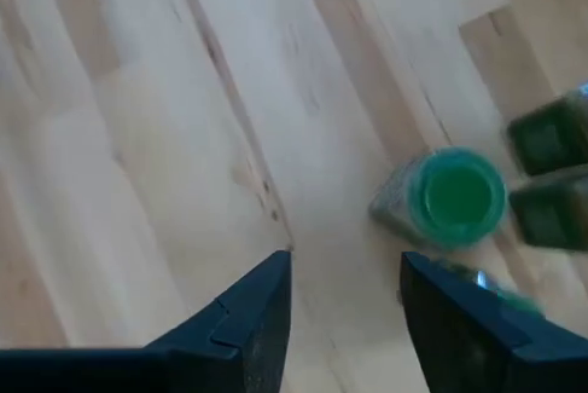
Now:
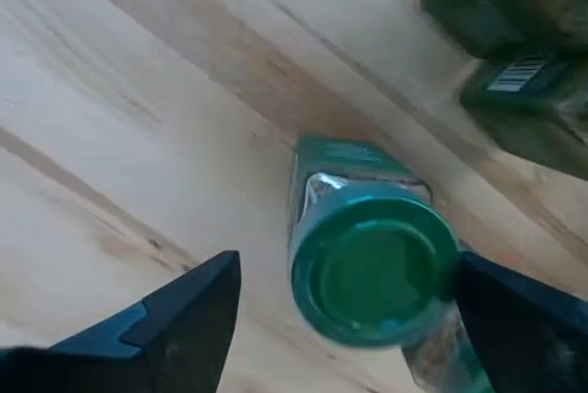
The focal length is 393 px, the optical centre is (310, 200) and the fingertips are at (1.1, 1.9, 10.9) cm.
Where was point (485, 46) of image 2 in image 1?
[539, 163]
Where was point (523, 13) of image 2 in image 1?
[570, 139]
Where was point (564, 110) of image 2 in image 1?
[578, 192]
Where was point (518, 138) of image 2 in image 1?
[543, 223]
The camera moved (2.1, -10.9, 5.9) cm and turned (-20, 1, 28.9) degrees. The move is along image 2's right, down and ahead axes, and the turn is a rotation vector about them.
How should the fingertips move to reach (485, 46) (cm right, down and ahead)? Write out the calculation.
Match in image 1: (539, 163)
Lens distortion: small
Without the rotation = (539, 163) rotated by (20, -1, -28.9) degrees = (475, -106)
Parallax in y = -106 - 46 = -152 px
Pixels from centre = -106 - 200 = -306 px
Depth = (focal length * move down - pixels from centre * move ahead) / parallax = (393 * (-10.9) - (-306) * 5.9) / (-152) = (-4283.7 - (-1805.4)) / (-152) = -2478.3 / (-152) = 16.3 cm
Right of the camera = (x - centre x) * depth / focal length = (485 - 310) * 16.3 / 393 = 7.3 cm
Down from the camera = (y - centre y) * depth / focal length = (46 - 200) * 16.3 / 393 = -6.4 cm
From the fingertips = (right, down, depth) - fingertips = (7.3, -6.4, 16.3) - (1.1, 1.9, 10.9) = (6.2, -8.3, 5.4) cm
Between the fingers? no
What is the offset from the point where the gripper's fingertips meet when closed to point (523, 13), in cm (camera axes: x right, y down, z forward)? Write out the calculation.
Match in image 1: (570, 139)
Lens distortion: small
Without the rotation = (570, 139) rotated by (20, -1, -28.9) degrees = (499, -156)
Parallax in y = -156 - 13 = -169 px
Pixels from centre = -156 - 200 = -356 px
Depth = (focal length * move down - pixels from centre * move ahead) / parallax = (393 * (-10.9) - (-356) * 5.9) / (-169) = (-4283.7 - (-2100.4)) / (-169) = -2183.3 / (-169) = 12.9 cm
Right of the camera = (x - centre x) * depth / focal length = (523 - 310) * 12.9 / 393 = 7.0 cm
Down from the camera = (y - centre y) * depth / focal length = (13 - 200) * 12.9 / 393 = -6.1 cm
From the fingertips = (right, down, depth) - fingertips = (7.0, -6.1, 12.9) - (1.1, 1.9, 10.9) = (5.9, -8.0, 2.0) cm
Between the fingers? no
